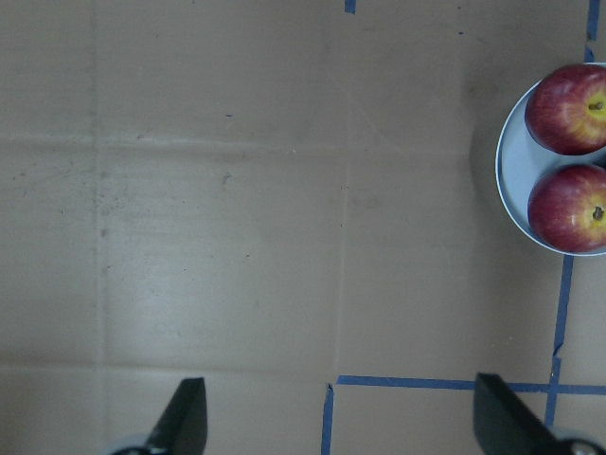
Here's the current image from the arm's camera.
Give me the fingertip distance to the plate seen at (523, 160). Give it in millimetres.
I'd put it at 360 millimetres.
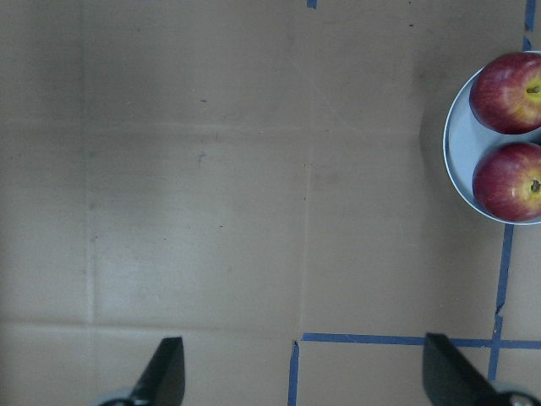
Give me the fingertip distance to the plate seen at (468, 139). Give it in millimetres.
I'd put it at 360 millimetres.
